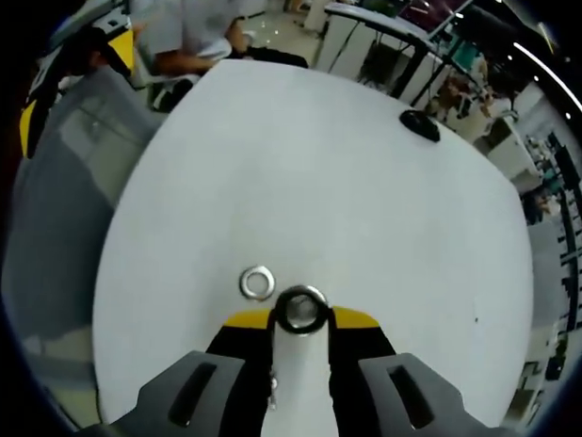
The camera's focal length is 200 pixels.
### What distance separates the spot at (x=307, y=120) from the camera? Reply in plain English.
The camera is separated from the spot at (x=307, y=120) by 0.284 m.

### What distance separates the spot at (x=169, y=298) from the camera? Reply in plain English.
The camera is separated from the spot at (x=169, y=298) by 0.169 m.

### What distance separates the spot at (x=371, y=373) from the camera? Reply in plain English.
The camera is separated from the spot at (x=371, y=373) by 0.047 m.

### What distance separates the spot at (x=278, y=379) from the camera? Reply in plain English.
The camera is separated from the spot at (x=278, y=379) by 0.155 m.

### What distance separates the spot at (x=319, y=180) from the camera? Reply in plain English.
The camera is separated from the spot at (x=319, y=180) by 0.244 m.

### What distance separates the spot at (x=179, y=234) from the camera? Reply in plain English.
The camera is separated from the spot at (x=179, y=234) by 0.195 m.

